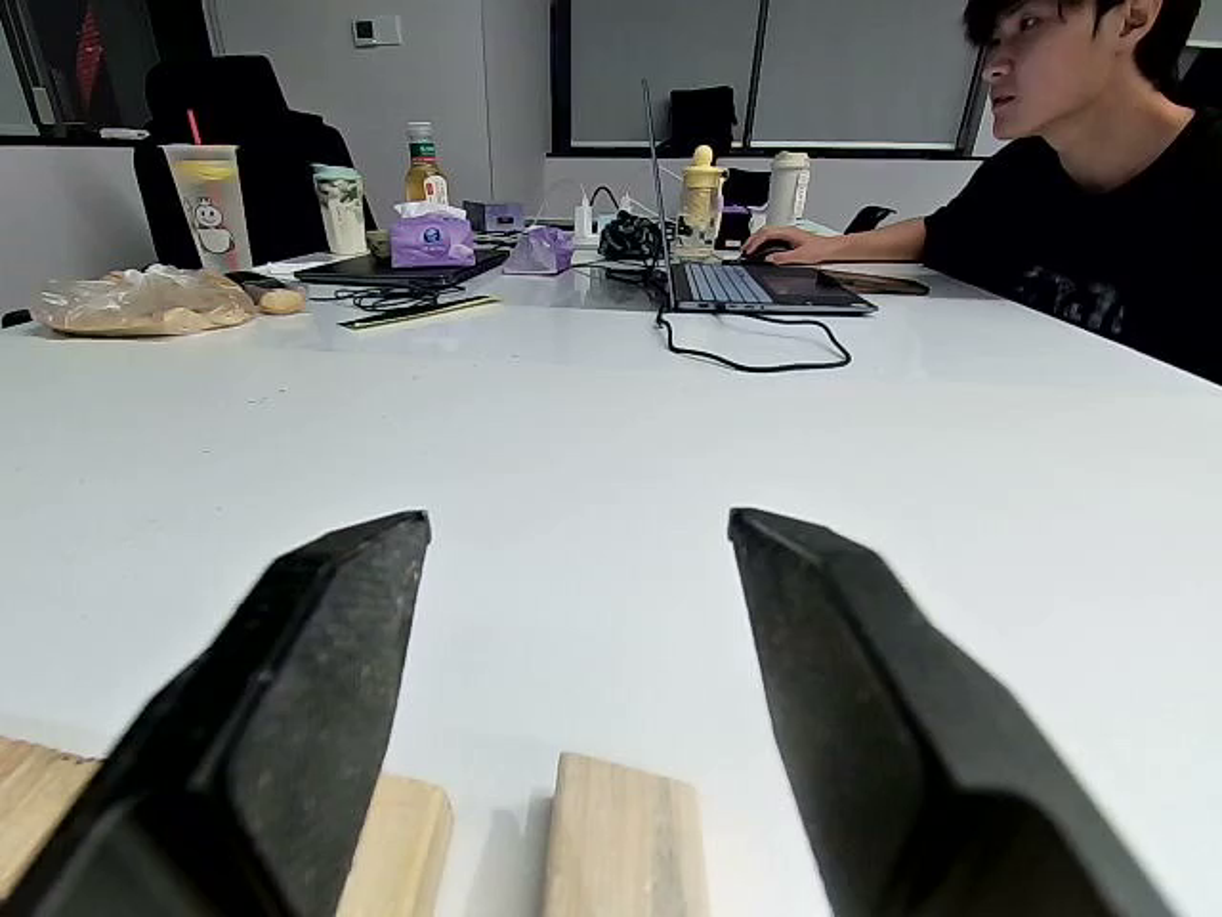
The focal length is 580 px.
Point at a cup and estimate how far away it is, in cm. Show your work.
Pixel: (205, 170)
Opposite edges: (184, 211), (242, 202)
Size in pixels = √((242 - 184)² + (211 - 202)²) = 59 px
Physical size ≈ 6.6 cm
Depth = focal length × physical size / size in pixels = 580 × 6.6 / 59 = 64.9 cm
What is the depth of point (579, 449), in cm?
32.4
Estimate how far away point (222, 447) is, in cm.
32.0
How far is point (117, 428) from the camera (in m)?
0.342
